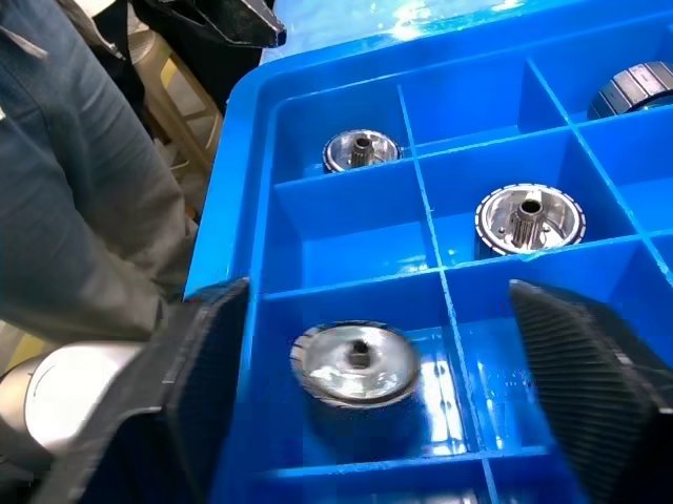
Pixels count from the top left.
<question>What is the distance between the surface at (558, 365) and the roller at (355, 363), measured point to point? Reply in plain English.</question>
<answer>I get 0.05 m.</answer>
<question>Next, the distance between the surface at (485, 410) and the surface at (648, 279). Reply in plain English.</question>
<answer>I get 0.06 m.</answer>
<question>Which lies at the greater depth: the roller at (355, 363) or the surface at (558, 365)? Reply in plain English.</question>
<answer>The roller at (355, 363).</answer>
